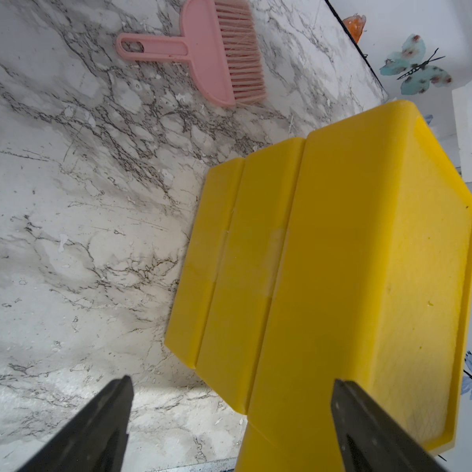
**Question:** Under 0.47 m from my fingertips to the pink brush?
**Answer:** Yes

